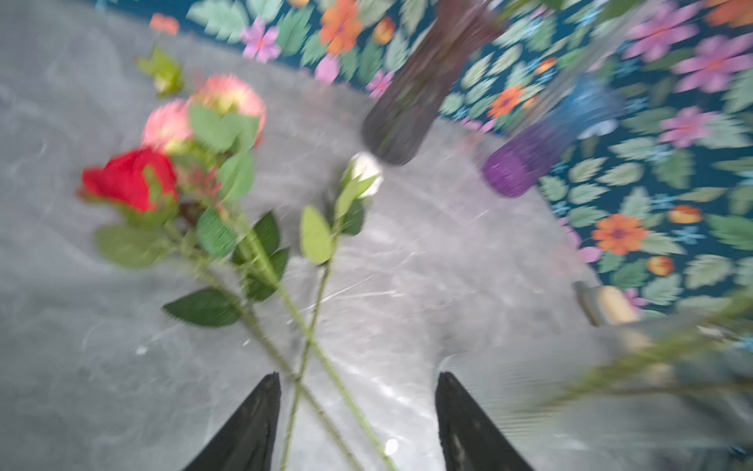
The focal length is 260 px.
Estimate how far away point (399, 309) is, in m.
0.309
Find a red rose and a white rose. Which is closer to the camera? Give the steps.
Red rose: at (134, 180), depth ≈ 20.3 cm
White rose: at (362, 164), depth ≈ 33.4 cm
Depths: 20.3 < 33.4
Answer: red rose
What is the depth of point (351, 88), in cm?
51.3
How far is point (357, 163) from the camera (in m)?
0.334
